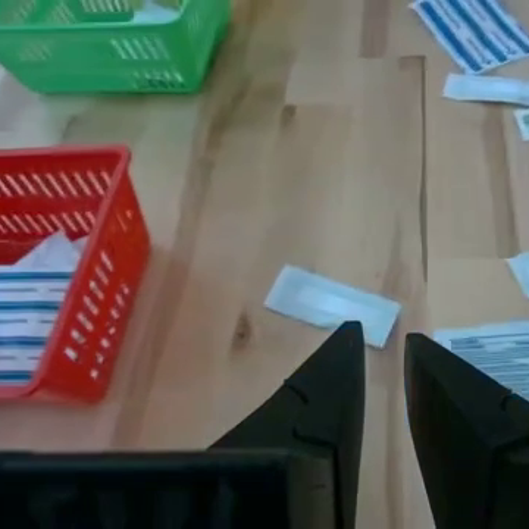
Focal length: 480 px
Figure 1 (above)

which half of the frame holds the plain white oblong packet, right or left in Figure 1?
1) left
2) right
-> 2
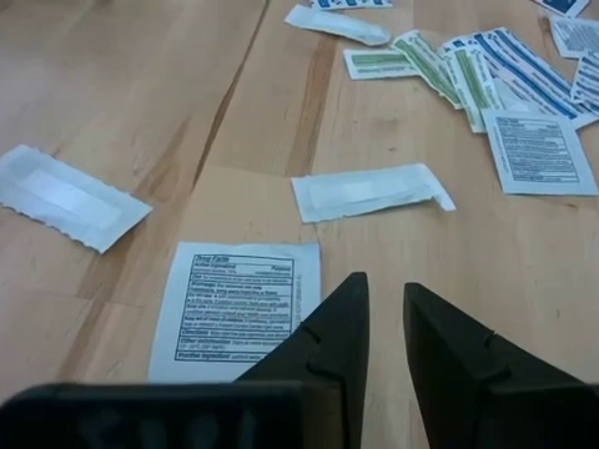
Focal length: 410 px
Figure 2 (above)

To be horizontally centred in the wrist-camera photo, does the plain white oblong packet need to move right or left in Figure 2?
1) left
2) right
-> 2
